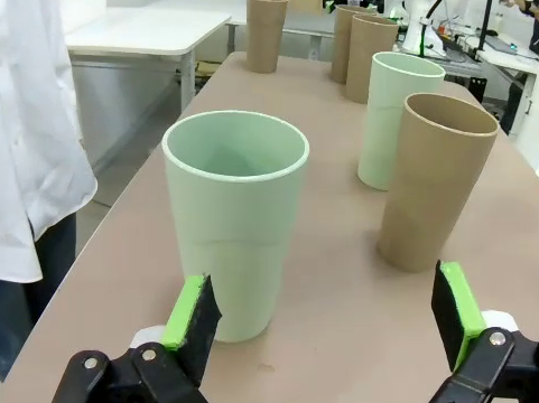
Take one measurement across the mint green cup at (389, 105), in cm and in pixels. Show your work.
Physical size: about 16.0 cm
Edges: (359, 166), (414, 56)
Size in the image = sqrt((414 - 359)^2 + (166 - 56)^2) = 123 px
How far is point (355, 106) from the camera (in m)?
0.746
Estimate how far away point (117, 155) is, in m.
2.281
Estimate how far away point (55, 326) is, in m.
0.277
